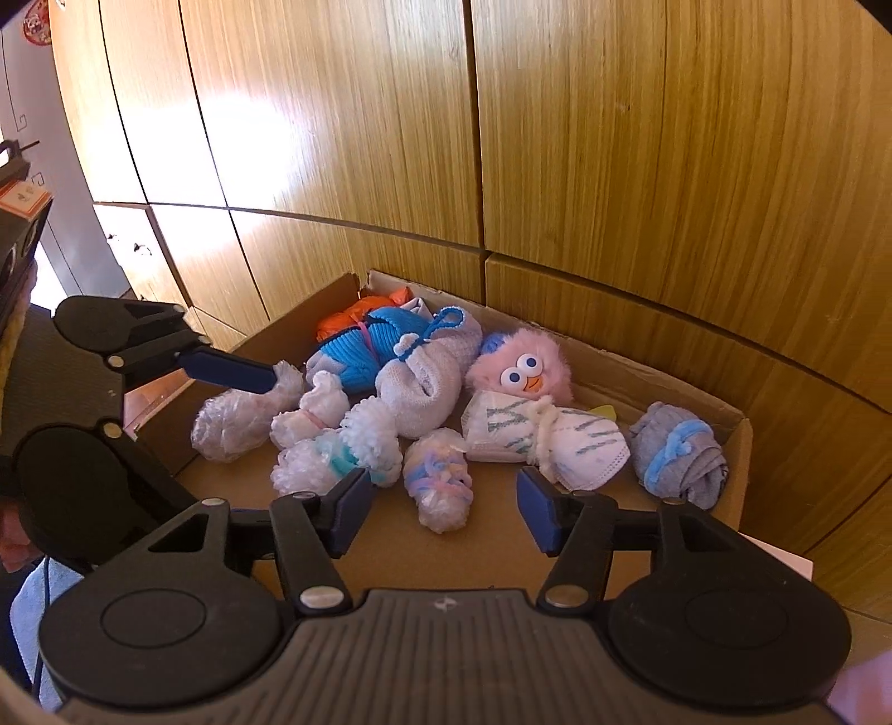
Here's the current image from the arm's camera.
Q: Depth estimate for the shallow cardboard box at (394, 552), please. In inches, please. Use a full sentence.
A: The shallow cardboard box at (394, 552) is at a depth of 7.1 in.
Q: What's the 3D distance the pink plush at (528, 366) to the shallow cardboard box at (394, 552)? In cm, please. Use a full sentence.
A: The Euclidean distance from the pink plush at (528, 366) to the shallow cardboard box at (394, 552) measures 11.8 cm.
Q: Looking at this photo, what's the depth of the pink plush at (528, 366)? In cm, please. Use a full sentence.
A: The pink plush at (528, 366) lies at roughly 21.6 cm from the camera.
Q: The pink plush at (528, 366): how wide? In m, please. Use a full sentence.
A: The width across the pink plush at (528, 366) works out to 0.051 m.
